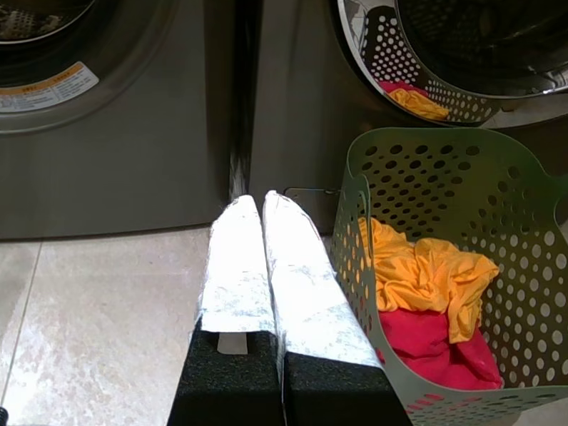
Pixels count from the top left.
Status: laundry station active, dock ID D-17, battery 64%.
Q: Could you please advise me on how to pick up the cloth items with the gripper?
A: Pinch a raised fold gently and lift slowly so that the fabric doesn't snag.
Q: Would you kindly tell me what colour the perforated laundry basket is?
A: The perforated laundry basket is green.
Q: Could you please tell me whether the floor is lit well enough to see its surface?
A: Yes, the floor is lit well enough for its mottled surface to be seen.
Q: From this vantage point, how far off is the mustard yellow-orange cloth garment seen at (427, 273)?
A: 72.7 centimetres
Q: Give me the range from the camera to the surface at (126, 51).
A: 61.8 centimetres
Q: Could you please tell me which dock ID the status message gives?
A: Dock ID D-17.
